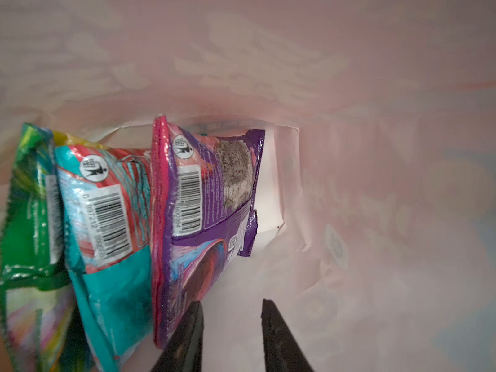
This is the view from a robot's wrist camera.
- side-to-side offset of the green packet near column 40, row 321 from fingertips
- left by 9 cm
